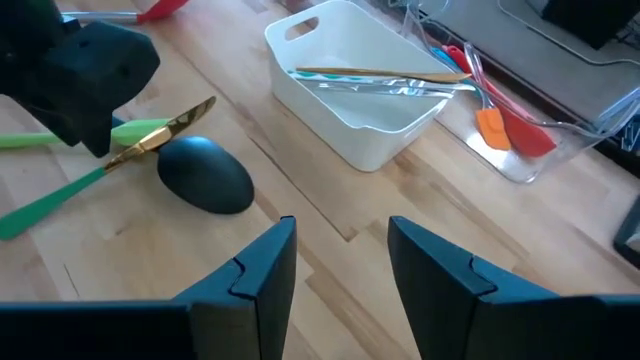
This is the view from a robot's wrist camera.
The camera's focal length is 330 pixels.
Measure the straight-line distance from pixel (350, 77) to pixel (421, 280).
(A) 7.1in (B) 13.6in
B
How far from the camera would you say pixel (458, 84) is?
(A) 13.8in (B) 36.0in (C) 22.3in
A
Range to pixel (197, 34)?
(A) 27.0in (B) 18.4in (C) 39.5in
B
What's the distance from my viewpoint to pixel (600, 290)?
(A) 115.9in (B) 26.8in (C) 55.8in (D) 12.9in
D
